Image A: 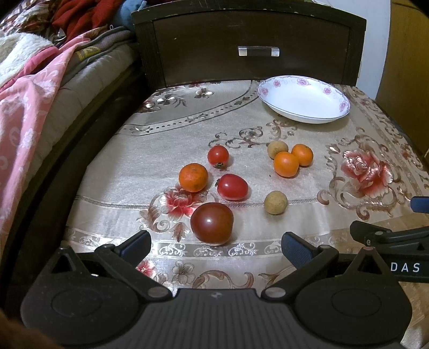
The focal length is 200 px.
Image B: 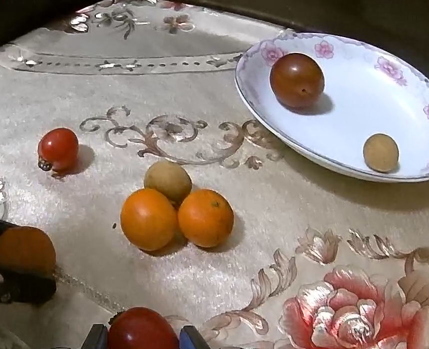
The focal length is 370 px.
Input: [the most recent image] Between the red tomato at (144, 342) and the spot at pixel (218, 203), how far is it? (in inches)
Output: 3.5
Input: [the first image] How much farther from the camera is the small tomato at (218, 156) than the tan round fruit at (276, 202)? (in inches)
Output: 1.8
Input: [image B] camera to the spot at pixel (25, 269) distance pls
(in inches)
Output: 6.2
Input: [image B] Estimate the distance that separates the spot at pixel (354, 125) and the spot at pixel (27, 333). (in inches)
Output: 10.3
